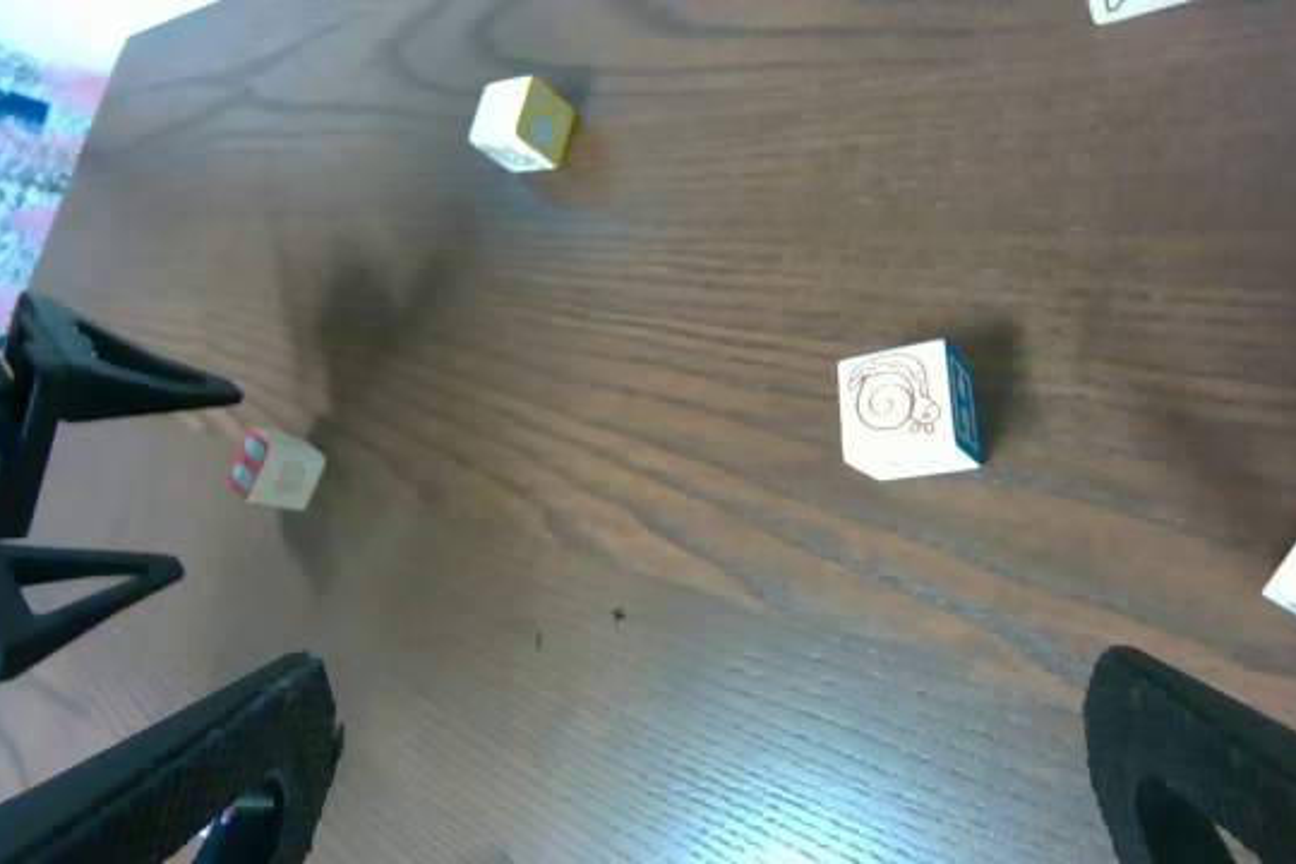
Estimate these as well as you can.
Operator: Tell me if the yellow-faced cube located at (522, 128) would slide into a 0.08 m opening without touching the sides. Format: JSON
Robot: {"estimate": true}
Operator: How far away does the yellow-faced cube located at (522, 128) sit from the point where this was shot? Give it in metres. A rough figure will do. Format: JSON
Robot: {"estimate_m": 0.34}
